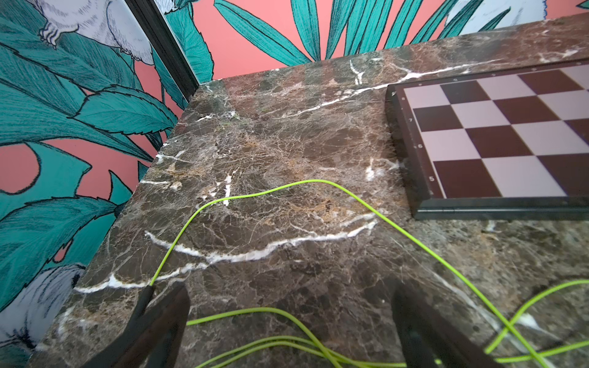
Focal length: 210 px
[request] can u tell if the back corner posts is left or right of gripper
[reply] Left
[request] The back corner posts: still ahead of the fingertips after they advance 500 millimetres in the direction they face? Return a boolean.
[reply] False
